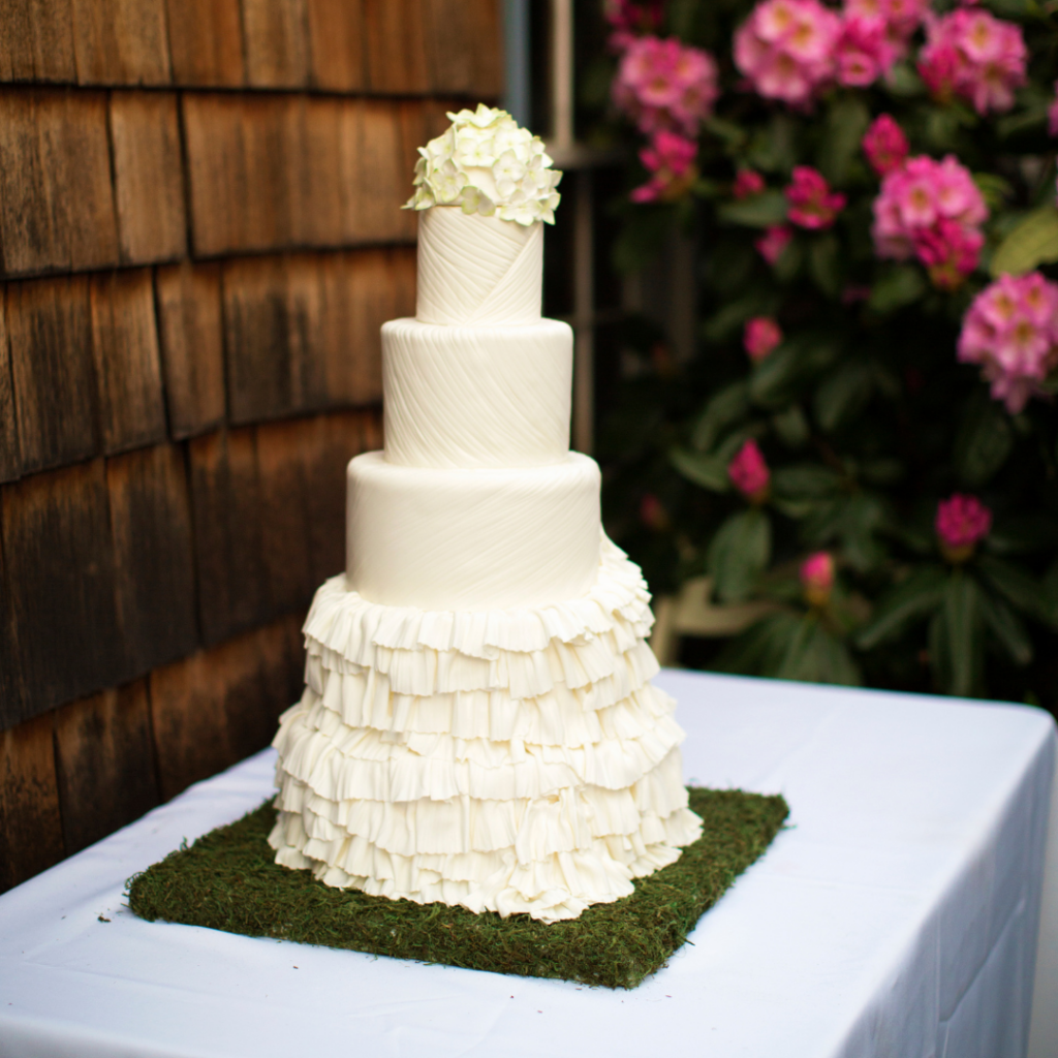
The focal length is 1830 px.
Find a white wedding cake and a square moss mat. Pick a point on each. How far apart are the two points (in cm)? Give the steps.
White wedding cake: pixel (478, 602), depth ~ 147.1 cm
Square moss mat: pixel (445, 932), depth ~ 140.8 cm
Offset in the image plane ~ 25.2 cm
Depth offset = 147.1 - 140.8 = 6.3 cm
Distance = sqrt(offset in the image plane**2 + depth offset**2) = sqrt(25.2**2 + 6.3**2) = 26.0 cm
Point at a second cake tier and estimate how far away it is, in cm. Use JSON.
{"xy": [471, 534], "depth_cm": 146.2}
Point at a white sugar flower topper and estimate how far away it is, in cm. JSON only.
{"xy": [487, 169], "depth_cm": 146.0}
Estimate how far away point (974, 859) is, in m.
1.579
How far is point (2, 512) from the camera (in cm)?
158.9
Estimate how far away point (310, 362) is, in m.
1.995
